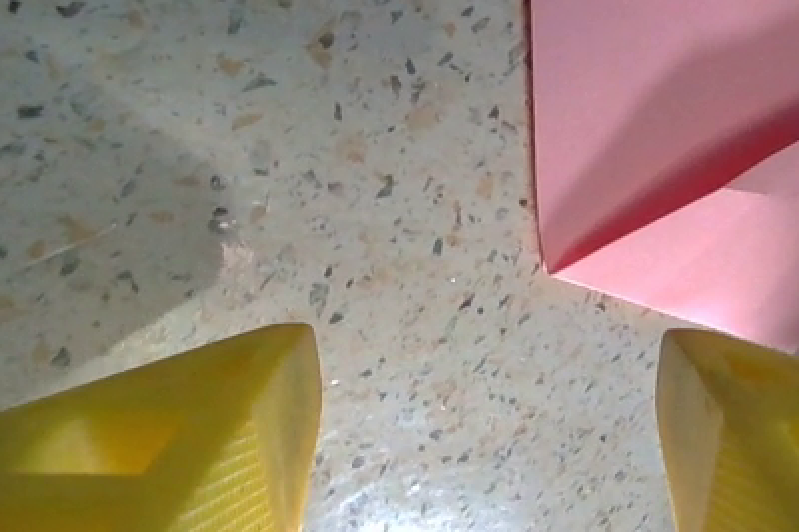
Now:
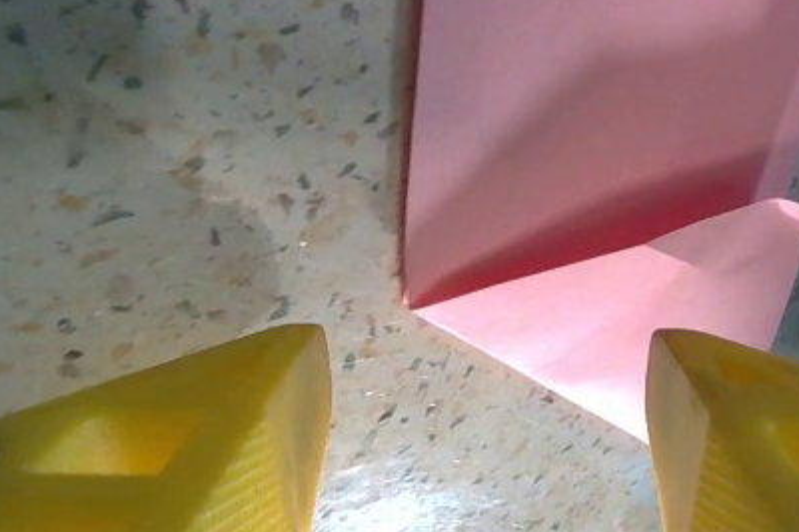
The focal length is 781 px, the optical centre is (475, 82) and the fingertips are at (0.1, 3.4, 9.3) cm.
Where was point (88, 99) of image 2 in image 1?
out of view
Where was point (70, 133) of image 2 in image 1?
[232, 2]
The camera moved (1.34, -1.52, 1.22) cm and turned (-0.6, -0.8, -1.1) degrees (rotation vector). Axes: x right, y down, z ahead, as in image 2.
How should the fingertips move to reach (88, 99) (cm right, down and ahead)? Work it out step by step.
Same point in image 1: out of view, so can't triangulate
Depth by eye ≈ 7.5 cm
Right of the camera = (x − centre x) × depth ÷ focal length = (88 − 475) × 7.5 ÷ 781 = -3.7 cm
Down from the camera = (y − centre y) × depth ÷ focal length = (99 − 82) × 7.5 ÷ 781 = 0.2 cm
Offset = (right, down, depth) − fingertips = (-3.7, 0.2, 7.5) − (0.1, 3.4, 9.3) = (-3.8, -3.2, -1.8) cm
Between the fingers? no
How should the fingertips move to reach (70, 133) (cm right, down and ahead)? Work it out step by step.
Same point in image 1: (232, 2)
Lens distortion: small
Without the rotation = (232, 2) rotated by (0.6, 0.8, 1.1) degrees = (245, -10)
Parallax in x = 245 − 70 = 175 px
Pixels from centre = 245 − 475 = -230 px
Depth = (focal length × move right − pixels from centre × move ahead) ÷ parallax = (781 × 1.34 − (-230) × 1.22) ÷ 175 = (1046.54 − (-280.6)) ÷ 175 = 1327.14 ÷ 175 = 7.6 cm
Right of the camera = (x − centre x) × depth ÷ focal length = (70 − 475) × 7.6 ÷ 781 = -3.9 cm
Down from the camera = (y − centre y) × depth ÷ focal length = (133 − 82) × 7.6 ÷ 781 = 0.5 cm
Offset = (right, down, depth) − fingertips = (-3.9, 0.5, 7.6) − (0.1, 3.4, 9.3) = (-4.0, -2.9, -1.7) cm
Between the fingers? no
